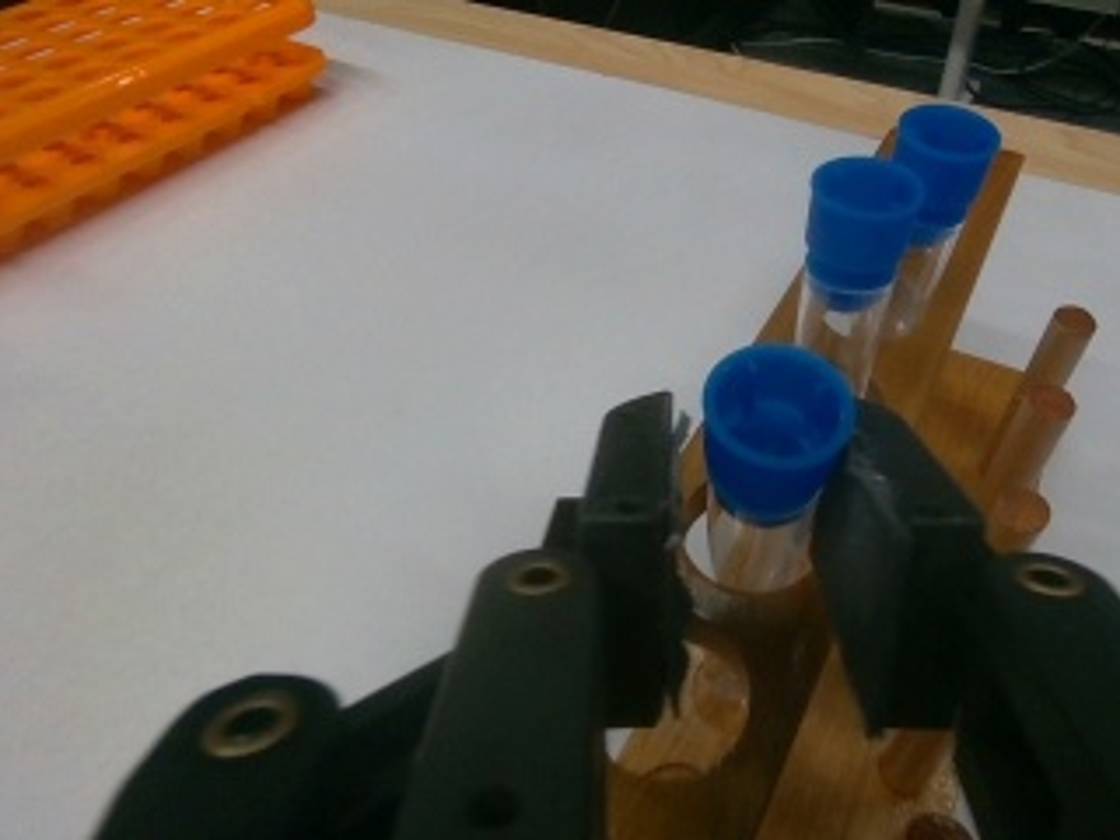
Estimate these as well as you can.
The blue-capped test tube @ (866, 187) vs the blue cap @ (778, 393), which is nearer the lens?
the blue cap
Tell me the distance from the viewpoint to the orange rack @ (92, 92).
Depth: 31.7 cm.
